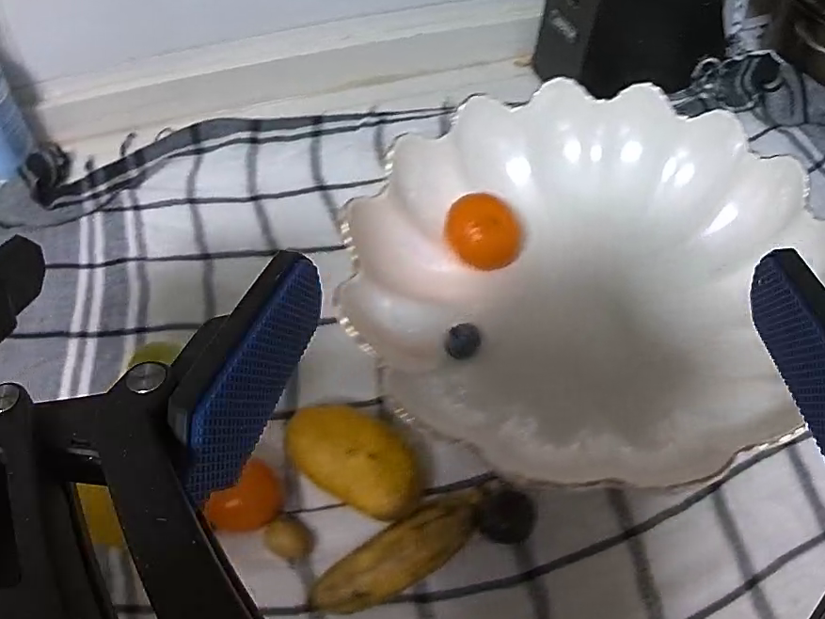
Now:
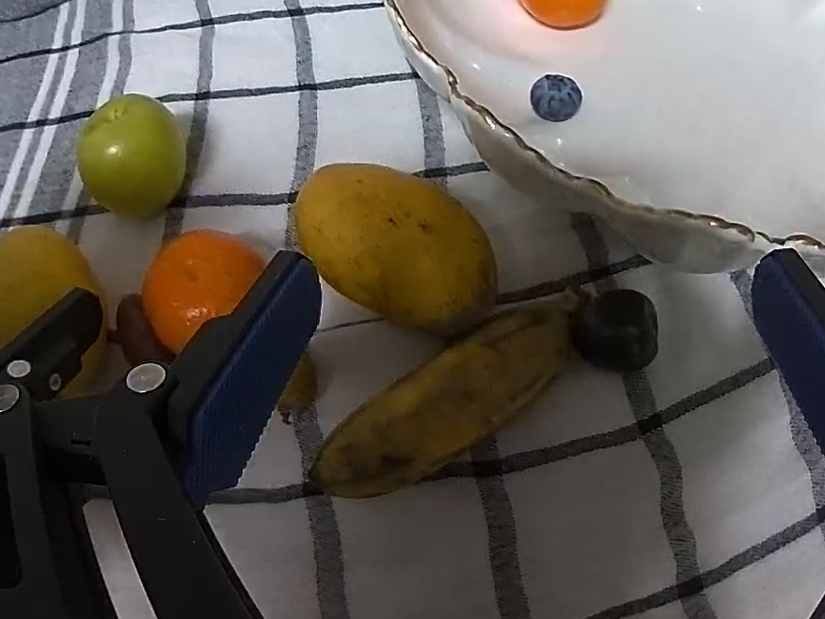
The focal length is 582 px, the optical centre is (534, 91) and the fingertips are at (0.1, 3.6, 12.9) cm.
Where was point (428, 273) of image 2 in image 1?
[374, 484]
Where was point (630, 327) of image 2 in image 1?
[514, 516]
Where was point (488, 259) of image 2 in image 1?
[414, 474]
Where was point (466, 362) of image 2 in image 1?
[401, 539]
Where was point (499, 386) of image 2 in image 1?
[423, 553]
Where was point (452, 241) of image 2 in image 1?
[389, 465]
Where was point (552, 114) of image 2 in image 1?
[462, 355]
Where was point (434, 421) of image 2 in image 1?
[382, 573]
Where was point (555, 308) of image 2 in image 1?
[463, 502]
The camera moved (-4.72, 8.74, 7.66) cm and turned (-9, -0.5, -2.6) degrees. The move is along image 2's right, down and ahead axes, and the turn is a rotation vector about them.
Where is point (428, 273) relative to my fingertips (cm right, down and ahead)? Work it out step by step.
In image 1: (374, 484)
Lens distortion: too large to triangulate
Depth ≈ 16.3 cm
Right of the camera ≈ -3.1 cm
Down from the camera ≈ 5.3 cm
From the fingertips = (right, down, depth) − fingertips = (-3.1, 5.3, 16.3) − (0.1, 3.6, 12.9) = (-3.2, 1.7, 3.4) cm
Between the fingers? no
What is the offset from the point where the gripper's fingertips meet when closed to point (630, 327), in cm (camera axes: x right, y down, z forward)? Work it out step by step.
In image 1: (514, 516)
Lens distortion: too large to triangulate
Depth ≈ 16.7 cm
Right of the camera ≈ 3.0 cm
Down from the camera ≈ 7.3 cm
From the fingertips = (right, down, depth) − fingertips = (3.0, 7.3, 16.7) − (0.1, 3.6, 12.9) = (2.9, 3.7, 3.8) cm
Between the fingers? no
